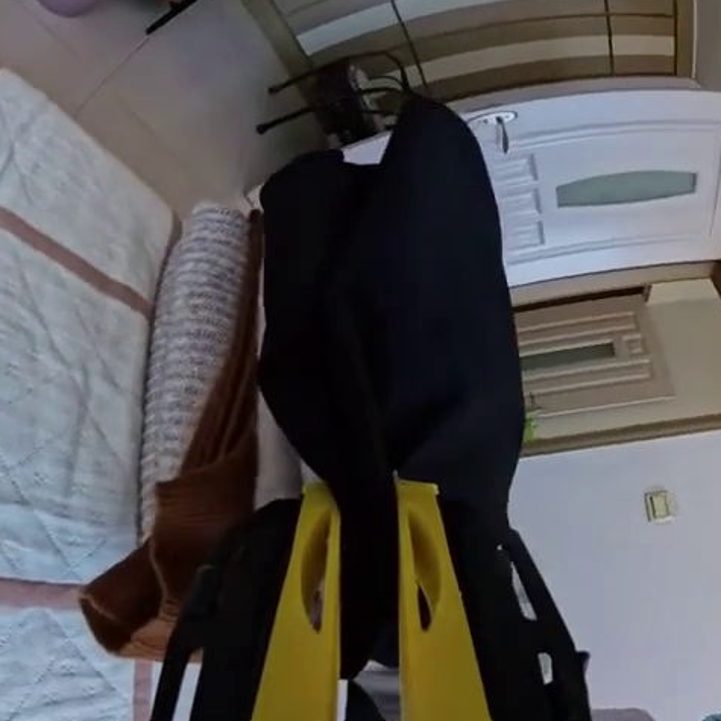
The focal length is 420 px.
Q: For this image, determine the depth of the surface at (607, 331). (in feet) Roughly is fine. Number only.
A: 10
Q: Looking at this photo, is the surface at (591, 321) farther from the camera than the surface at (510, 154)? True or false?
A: true
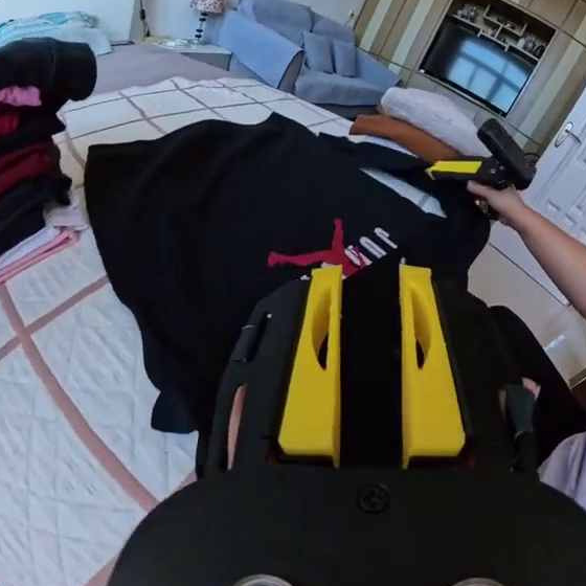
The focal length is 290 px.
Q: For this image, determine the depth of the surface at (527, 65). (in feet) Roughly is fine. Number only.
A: 6
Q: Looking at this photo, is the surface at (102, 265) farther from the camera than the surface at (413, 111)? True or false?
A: false
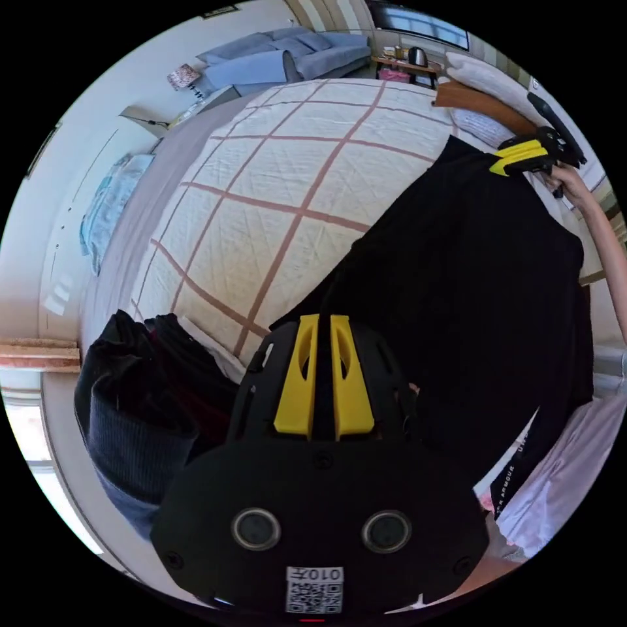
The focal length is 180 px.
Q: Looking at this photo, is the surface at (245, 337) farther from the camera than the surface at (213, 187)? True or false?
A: false
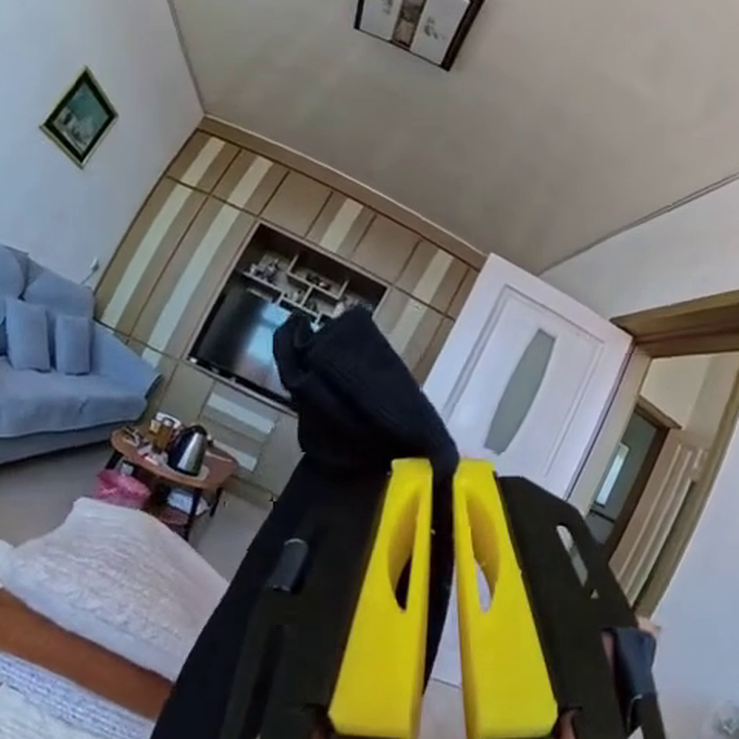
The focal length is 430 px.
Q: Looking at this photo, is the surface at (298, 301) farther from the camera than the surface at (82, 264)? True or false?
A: true
